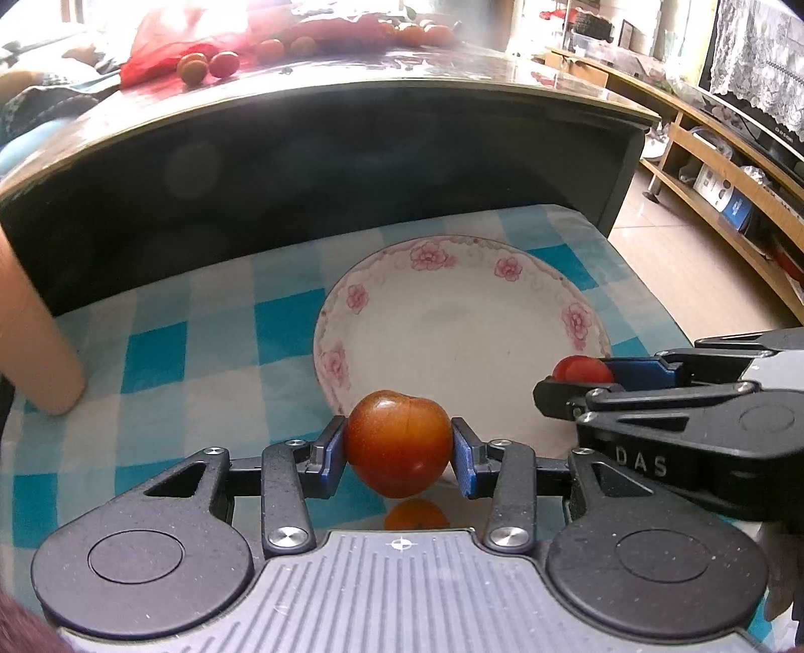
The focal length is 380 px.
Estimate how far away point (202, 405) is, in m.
0.216
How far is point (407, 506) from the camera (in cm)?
16.8
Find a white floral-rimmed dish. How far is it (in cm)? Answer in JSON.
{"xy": [462, 323], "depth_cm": 25.5}
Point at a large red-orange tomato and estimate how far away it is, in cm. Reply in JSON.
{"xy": [397, 443], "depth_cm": 12.3}
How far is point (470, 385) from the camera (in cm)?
22.7
